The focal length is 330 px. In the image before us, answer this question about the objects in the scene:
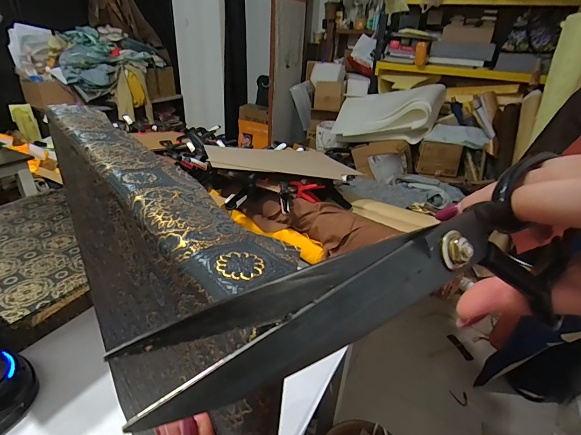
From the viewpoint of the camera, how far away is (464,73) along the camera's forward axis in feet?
7.03

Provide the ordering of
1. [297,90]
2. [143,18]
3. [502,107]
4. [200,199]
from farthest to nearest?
1. [297,90]
2. [143,18]
3. [502,107]
4. [200,199]

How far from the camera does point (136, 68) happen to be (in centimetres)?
212.1

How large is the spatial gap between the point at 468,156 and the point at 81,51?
2.38 m

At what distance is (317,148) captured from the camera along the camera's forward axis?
2597 millimetres

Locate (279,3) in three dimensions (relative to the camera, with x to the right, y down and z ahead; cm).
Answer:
(-8.1, -151.9, 234.5)

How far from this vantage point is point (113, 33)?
6.924 feet

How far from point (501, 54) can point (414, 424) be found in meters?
2.16

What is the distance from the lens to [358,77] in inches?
99.95

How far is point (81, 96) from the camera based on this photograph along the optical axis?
6.379 feet

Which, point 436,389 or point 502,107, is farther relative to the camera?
point 502,107

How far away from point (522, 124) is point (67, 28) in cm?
263.9

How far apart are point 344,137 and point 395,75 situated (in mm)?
593

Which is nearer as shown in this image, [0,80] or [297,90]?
[0,80]

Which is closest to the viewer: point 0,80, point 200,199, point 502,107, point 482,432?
point 200,199

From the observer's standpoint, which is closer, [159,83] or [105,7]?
[105,7]

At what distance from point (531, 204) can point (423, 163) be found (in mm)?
2096

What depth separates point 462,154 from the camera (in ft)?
6.46

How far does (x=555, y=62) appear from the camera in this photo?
1.28 m

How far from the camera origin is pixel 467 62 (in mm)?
2096

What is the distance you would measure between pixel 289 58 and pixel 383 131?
1.10 m

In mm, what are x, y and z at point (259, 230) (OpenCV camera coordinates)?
(-85, 35, 907)

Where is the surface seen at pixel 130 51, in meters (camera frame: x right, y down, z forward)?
(-1.024, -1.062, 2.109)
